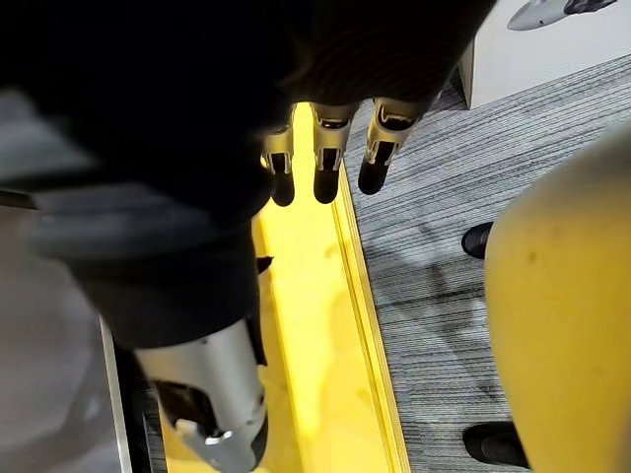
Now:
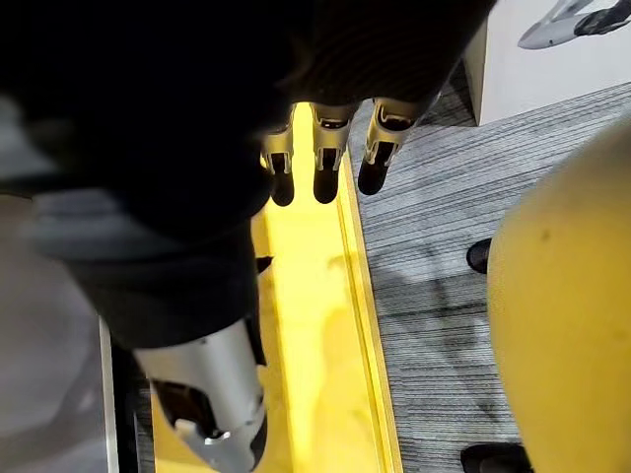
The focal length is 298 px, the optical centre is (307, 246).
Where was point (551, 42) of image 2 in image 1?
[541, 23]
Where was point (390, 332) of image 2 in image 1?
[390, 321]
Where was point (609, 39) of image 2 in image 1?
[602, 16]
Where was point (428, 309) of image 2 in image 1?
[426, 297]
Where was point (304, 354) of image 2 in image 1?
[305, 349]
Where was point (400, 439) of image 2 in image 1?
[403, 423]
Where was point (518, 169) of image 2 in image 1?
[510, 152]
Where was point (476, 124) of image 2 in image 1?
[467, 107]
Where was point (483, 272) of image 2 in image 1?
[479, 258]
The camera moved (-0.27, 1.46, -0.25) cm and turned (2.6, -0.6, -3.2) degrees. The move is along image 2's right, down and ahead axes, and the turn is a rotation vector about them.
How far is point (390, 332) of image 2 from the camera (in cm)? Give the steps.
In image 1: (390, 321)
Lens distortion: small
With the camera's turn undone = (390, 321) rotated by (-2.6, 0.6, 3.2) degrees = (390, 340)
Parallax in y = 340 - 332 = 8 px, too small to triangulate
Depth ≈ 57.9 cm
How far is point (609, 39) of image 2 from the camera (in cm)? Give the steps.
In image 1: (602, 16)
Lens distortion: too large to triangulate
Depth ≈ 35.3 cm
